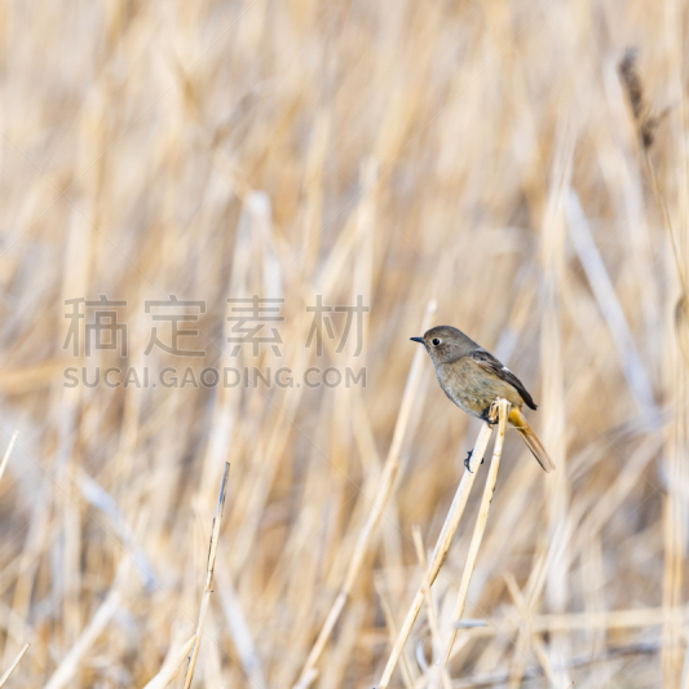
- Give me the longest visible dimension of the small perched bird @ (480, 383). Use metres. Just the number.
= 0.140
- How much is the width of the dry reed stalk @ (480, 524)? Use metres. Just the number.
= 0.007
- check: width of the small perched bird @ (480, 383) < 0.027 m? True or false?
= False.
